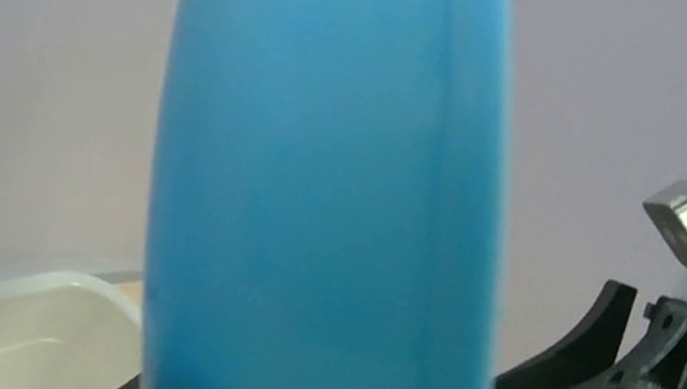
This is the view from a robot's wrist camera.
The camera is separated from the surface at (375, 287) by 6.6cm.
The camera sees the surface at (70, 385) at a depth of 8.1cm.
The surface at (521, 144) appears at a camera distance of 86.4cm.
